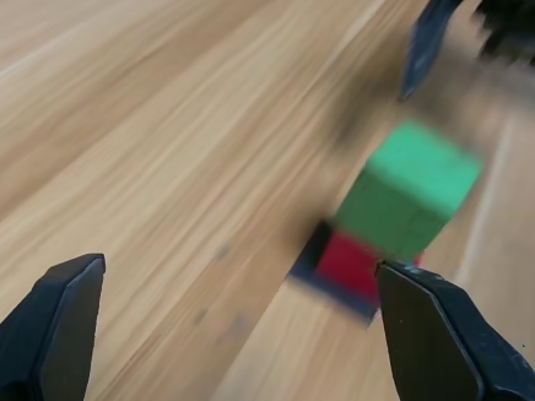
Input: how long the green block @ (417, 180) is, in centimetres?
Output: The maximum extent of the green block @ (417, 180) is roughly 6 cm.
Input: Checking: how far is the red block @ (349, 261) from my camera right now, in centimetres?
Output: The red block @ (349, 261) lies at roughly 24 cm from the camera.
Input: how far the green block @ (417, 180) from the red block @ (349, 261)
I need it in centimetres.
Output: The green block @ (417, 180) and the red block @ (349, 261) are 6 cm apart.
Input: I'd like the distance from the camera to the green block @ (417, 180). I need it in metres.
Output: In this image, the depth of the green block @ (417, 180) is roughly 0.20 m.
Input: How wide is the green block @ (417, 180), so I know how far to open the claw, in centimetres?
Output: The width of the green block @ (417, 180) is 4 cm.
